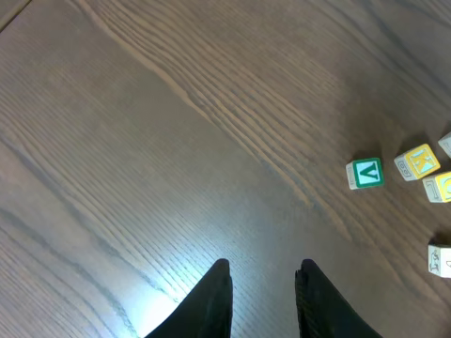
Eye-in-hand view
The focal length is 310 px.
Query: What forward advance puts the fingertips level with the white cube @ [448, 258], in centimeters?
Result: About 17.3 cm along the axis.
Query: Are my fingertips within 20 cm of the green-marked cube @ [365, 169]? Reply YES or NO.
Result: NO
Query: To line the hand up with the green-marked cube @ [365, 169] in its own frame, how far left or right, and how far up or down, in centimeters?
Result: It's 11.2 cm to the right and 7.3 cm down in the gripper's frame.
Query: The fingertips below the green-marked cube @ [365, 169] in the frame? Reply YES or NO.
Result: YES.
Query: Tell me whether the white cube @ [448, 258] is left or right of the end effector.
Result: For the white cube @ [448, 258], it's right.
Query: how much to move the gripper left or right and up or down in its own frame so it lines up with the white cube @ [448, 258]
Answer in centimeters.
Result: The alignment correction needed for the white cube @ [448, 258] in the gripper frame is 19.6 cm to the right and 15.1 cm down.
